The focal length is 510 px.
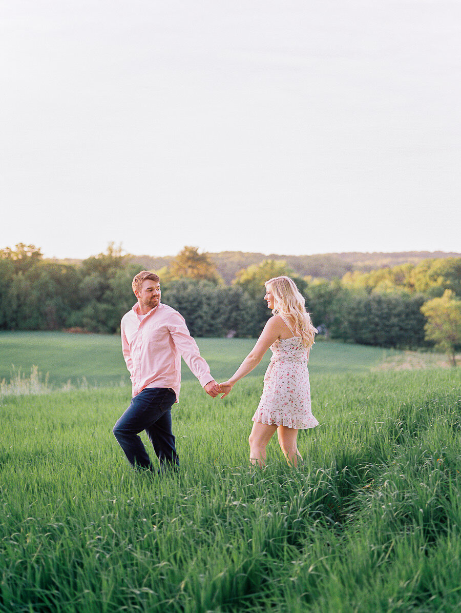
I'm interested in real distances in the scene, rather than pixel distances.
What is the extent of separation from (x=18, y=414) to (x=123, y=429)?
669 cm

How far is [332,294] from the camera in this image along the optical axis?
72375 mm

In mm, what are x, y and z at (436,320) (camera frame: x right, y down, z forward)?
(24074, 1619, 59969)

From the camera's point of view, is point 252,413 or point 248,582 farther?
point 252,413

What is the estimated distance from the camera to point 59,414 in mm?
10016

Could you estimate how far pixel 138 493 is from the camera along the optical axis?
161 inches

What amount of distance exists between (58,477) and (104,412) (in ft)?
17.7

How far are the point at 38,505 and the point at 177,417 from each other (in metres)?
4.53

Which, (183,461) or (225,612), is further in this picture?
(183,461)

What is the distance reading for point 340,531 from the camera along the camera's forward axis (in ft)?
11.3

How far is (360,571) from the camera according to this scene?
2695 mm

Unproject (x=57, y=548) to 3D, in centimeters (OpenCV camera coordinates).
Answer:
(-108, 150, 319)

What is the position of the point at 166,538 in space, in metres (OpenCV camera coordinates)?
(-0.40, 1.44, 3.19)

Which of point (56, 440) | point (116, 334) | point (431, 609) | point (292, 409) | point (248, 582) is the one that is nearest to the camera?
point (431, 609)

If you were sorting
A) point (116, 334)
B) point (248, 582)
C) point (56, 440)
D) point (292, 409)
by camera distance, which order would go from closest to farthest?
point (248, 582) → point (292, 409) → point (56, 440) → point (116, 334)

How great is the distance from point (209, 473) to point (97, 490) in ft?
3.10

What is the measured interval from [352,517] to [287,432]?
52.4 inches

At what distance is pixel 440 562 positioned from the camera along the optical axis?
2.69m

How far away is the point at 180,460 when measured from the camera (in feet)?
16.8

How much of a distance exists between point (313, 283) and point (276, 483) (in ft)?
244

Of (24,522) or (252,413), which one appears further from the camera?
(252,413)

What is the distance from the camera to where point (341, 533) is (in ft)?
11.1

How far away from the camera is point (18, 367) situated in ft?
121
